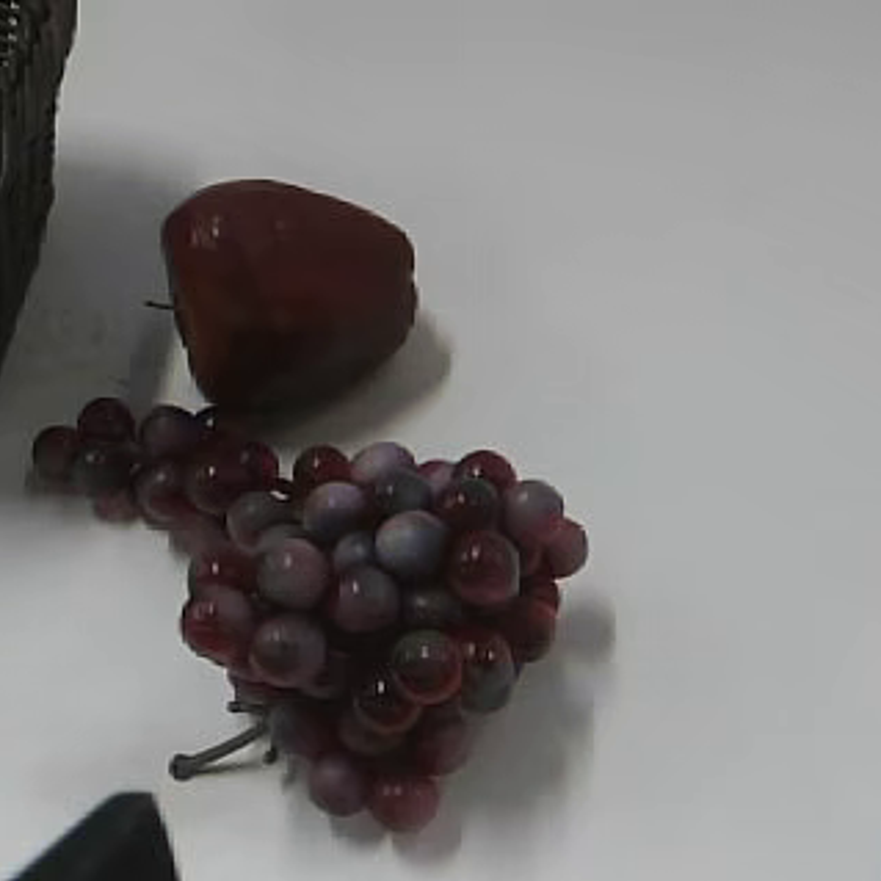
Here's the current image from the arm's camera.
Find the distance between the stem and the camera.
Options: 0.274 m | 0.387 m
0.387 m
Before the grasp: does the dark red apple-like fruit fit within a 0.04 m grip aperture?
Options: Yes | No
No
